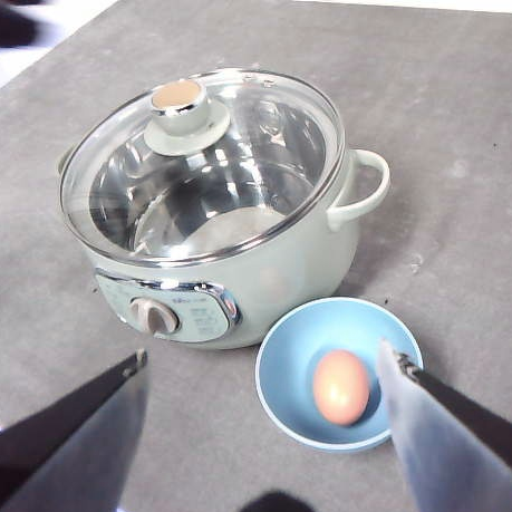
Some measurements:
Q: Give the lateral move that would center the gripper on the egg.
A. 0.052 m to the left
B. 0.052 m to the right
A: B. 0.052 m to the right
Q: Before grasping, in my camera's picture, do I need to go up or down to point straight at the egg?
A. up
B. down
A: B. down
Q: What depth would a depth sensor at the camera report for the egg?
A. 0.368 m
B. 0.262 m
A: A. 0.368 m
